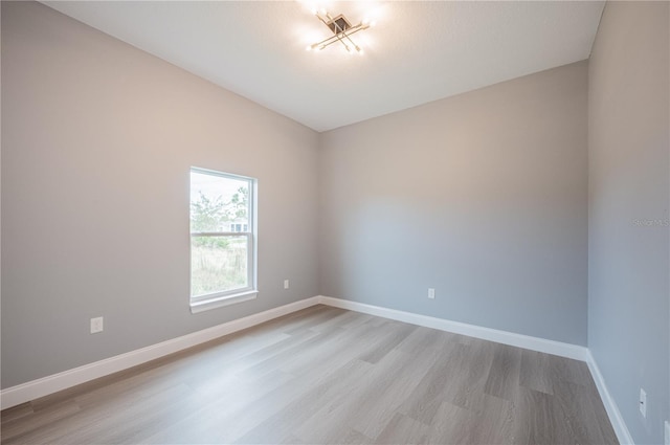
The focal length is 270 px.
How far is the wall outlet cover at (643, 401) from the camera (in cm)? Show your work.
Edges: (642, 388), (642, 416)
True size ~ 12.8 cm
Size in the image = 416 - 388 = 28 px
Depth = focal length * true size / size in the image = 270 * 12.8 / 28 = 123.4 cm
